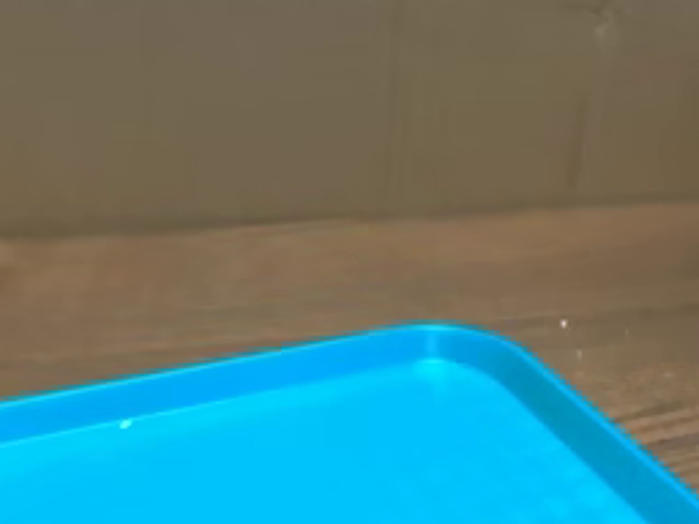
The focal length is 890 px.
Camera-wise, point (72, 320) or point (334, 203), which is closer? Point (72, 320), I think.
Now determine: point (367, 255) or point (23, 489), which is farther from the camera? point (367, 255)
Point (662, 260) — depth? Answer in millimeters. Approximately 601 mm.
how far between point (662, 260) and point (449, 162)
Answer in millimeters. About 159 mm, straight-line.
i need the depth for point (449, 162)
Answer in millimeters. Roughly 647 mm from the viewpoint.
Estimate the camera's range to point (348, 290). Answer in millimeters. Roughly 544 mm from the viewpoint.
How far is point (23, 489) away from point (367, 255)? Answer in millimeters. Close to 293 mm.
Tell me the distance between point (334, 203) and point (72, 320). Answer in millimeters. The distance is about 220 mm.
